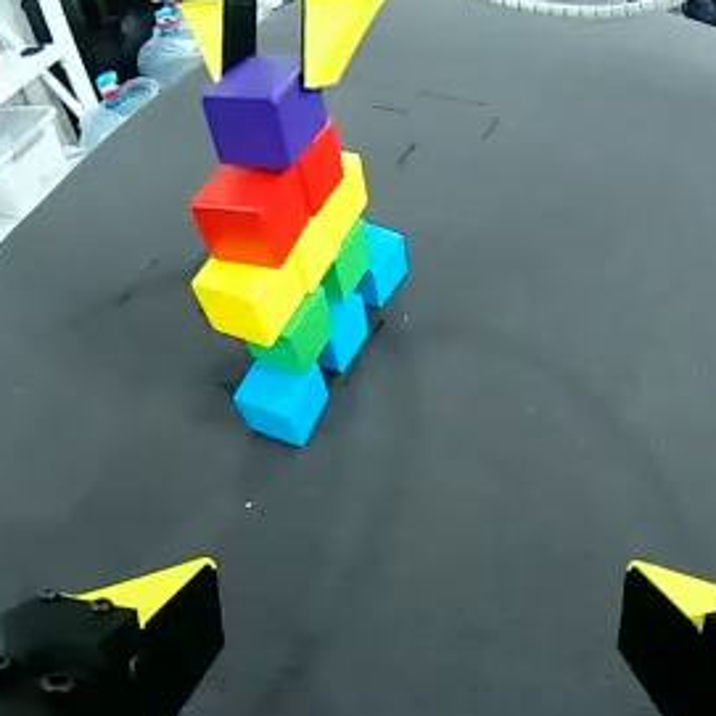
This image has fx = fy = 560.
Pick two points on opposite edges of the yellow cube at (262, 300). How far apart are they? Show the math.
Real size ≈ 4.0 cm
Edge pixels: (203, 304), (303, 298)
Size in the image = √((303 - 203)² + (304 - 298)²) = 100 px
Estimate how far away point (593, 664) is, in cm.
19.5
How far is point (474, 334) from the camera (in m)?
0.290
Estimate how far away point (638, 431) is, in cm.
25.3
